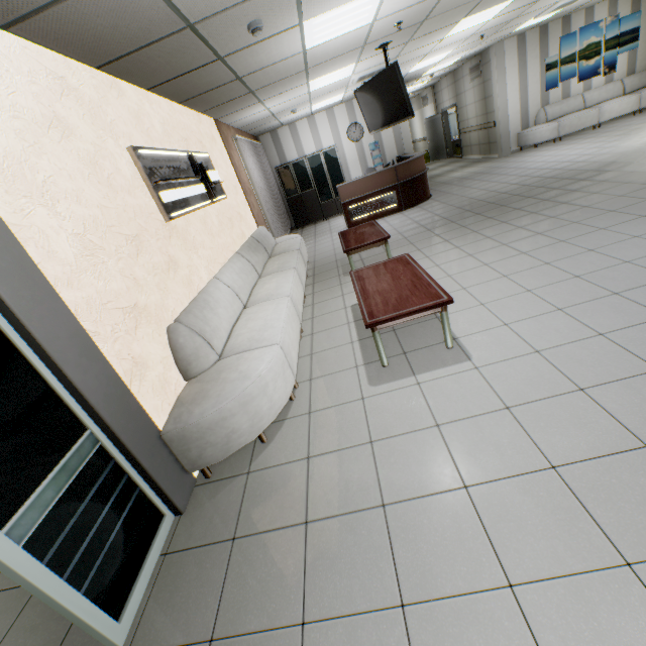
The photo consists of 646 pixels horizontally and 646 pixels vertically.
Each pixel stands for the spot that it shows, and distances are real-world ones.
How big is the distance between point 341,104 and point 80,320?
11454mm

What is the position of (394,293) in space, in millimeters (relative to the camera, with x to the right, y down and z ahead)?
(723, -302, 3281)

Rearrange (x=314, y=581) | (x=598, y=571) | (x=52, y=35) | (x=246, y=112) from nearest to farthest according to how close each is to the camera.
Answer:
(x=598, y=571)
(x=314, y=581)
(x=52, y=35)
(x=246, y=112)

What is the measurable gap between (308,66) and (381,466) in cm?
606

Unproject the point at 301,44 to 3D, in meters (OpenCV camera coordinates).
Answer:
(-0.29, -3.67, 4.27)

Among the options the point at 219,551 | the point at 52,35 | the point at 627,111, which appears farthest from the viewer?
the point at 627,111

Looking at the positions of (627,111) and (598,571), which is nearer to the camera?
(598,571)

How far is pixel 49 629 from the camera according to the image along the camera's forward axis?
198 centimetres

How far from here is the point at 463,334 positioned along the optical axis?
321 centimetres

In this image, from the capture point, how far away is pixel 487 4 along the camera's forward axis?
5547 mm

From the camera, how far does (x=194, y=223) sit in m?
4.14

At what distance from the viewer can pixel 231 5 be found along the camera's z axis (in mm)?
2793

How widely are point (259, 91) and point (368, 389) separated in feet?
18.5

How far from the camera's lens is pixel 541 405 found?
2.23m

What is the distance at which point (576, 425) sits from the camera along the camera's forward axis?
79.6 inches

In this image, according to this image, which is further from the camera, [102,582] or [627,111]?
[627,111]

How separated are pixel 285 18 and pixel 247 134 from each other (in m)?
6.93

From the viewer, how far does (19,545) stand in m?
1.47

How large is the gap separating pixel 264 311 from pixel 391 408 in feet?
6.02

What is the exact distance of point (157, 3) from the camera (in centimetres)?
242

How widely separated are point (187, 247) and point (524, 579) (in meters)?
3.96

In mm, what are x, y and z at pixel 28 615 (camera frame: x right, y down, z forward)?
(-1914, 1901, 2102)

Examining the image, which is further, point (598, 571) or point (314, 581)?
point (314, 581)
